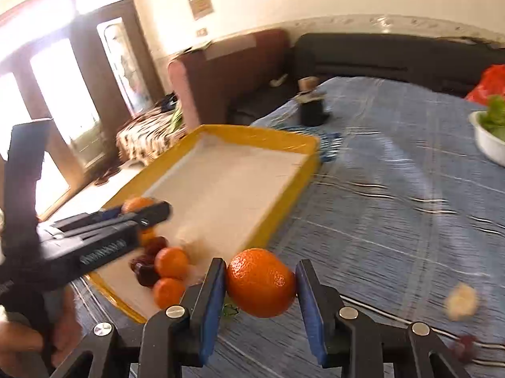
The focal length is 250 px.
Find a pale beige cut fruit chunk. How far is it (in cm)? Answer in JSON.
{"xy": [461, 293], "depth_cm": 15.0}
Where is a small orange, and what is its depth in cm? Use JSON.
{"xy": [261, 284], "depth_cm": 10.6}
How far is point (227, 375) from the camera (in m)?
0.167
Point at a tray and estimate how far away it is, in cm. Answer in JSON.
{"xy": [230, 183], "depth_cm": 36.2}
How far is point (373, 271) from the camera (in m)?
0.214
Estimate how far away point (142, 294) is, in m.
0.240
